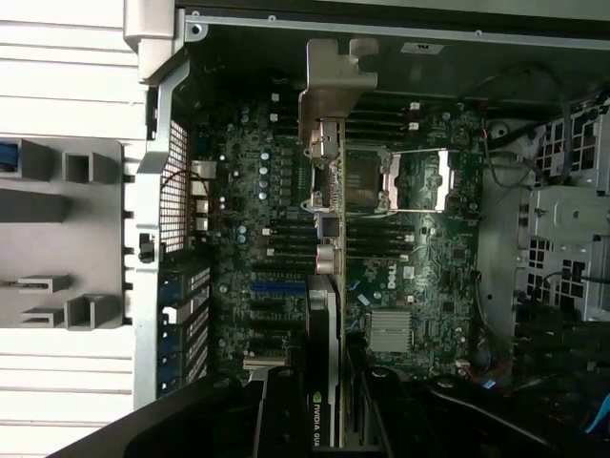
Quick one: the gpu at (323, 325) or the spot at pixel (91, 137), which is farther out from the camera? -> The spot at pixel (91, 137) sits farther back.
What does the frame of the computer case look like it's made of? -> Metal
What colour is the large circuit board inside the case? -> The circuit board is green.
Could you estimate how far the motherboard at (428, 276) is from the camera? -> Around 40.7 centimetres.
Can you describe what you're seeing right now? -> I'm looking down into an open computer case with a green circuit board inside, while my black gripper holds an NVIDIA graphics card above it.
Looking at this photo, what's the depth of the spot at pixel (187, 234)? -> Maybe 37.0 centimetres.
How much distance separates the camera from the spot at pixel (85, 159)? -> 38.5 centimetres, roughly.
